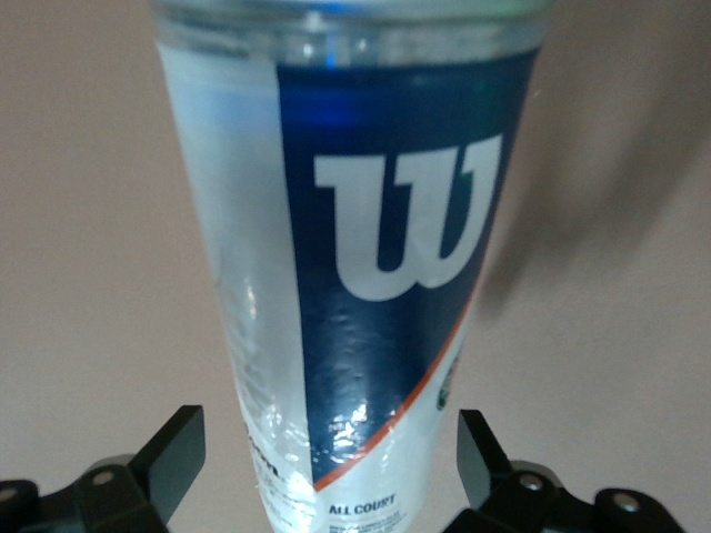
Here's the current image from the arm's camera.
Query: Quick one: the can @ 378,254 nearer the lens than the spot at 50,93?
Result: Yes
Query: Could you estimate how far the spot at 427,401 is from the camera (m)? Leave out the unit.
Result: 0.122
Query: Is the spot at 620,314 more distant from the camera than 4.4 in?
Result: Yes
